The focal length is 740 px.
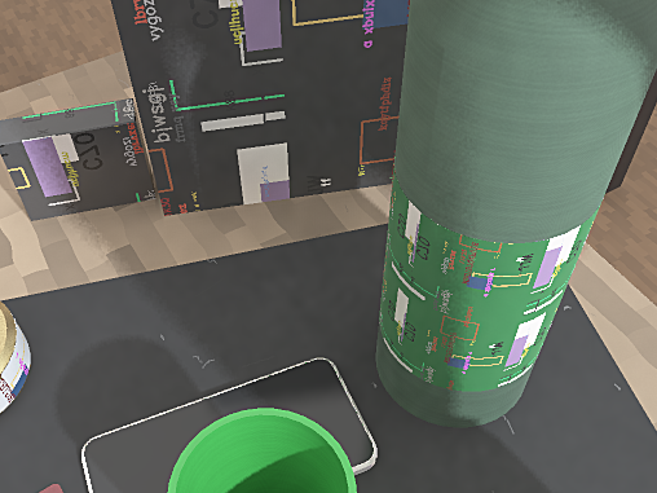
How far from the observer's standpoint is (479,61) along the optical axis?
0.241 meters

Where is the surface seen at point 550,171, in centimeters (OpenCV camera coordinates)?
(7.7, -2.6, 26.6)

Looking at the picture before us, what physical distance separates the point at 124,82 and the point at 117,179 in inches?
5.87

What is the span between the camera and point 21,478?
389 millimetres

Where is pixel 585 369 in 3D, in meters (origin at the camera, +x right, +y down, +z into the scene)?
(0.149, 0.072, 0.437)

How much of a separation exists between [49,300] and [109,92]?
0.217 m

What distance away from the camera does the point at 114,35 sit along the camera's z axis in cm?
224.8

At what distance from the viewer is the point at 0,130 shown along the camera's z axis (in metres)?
0.470

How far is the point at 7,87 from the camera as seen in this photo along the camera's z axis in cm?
208.5

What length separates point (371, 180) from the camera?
531mm

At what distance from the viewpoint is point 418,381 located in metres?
0.389

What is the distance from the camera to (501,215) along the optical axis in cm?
28.4

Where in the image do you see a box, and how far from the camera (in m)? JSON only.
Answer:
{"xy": [76, 159], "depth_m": 0.485}
